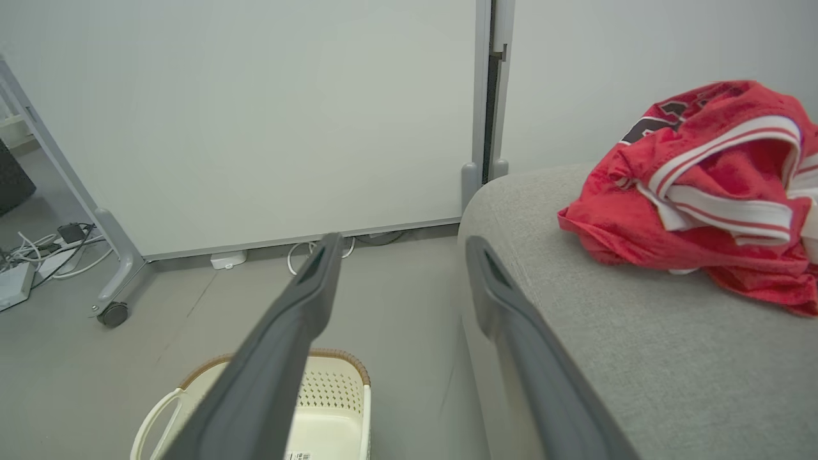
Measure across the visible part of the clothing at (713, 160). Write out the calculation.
Physical span ≈ 15.3 cm
Edges: (685, 272), (735, 80)
Span in the image = √((735 − 685)² + (272 − 80)²) = 198 px
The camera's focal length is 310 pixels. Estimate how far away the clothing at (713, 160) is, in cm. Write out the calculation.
Distance from the camera = focal length × physical span / span in the image = 310 × 15.3 / 198 = 24.0 cm
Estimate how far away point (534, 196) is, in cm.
42.2
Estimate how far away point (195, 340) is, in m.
0.708
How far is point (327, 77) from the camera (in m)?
0.650
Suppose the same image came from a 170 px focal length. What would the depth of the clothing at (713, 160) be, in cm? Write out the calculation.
Distance from the camera = focal length × physical span / span in the image = 170 × 15.3 / 198 = 13.1 cm
